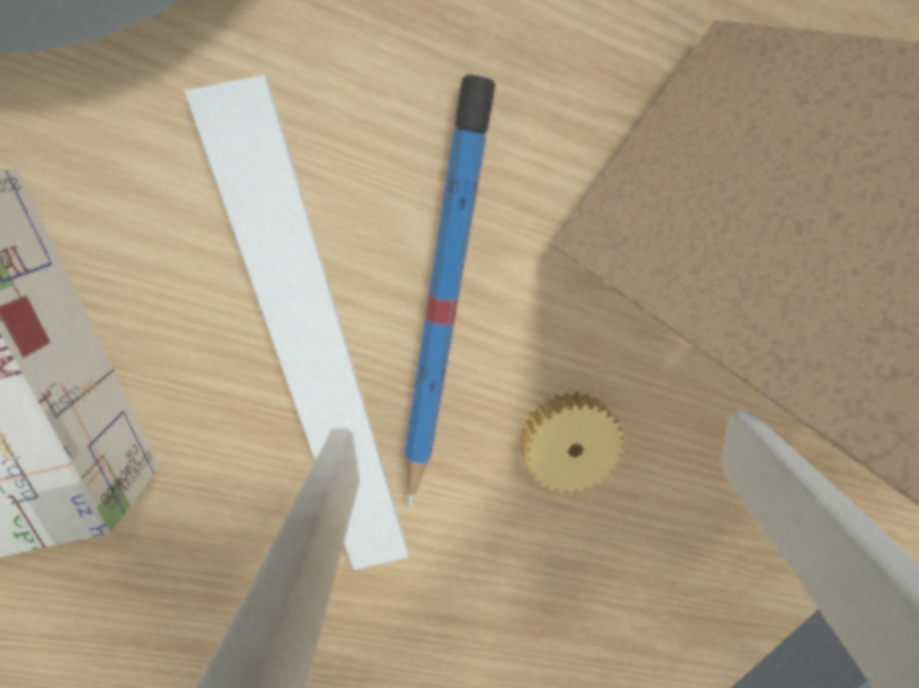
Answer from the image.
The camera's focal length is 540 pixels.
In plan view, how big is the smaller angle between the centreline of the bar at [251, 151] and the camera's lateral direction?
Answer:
79°
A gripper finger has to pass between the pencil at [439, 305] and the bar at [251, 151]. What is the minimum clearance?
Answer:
6 mm
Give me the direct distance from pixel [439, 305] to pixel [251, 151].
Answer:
66 mm
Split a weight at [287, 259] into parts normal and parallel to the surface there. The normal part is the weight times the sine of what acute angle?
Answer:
90°
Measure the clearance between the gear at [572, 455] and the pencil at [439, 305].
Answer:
31 mm
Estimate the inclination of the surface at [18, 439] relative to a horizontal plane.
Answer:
0°
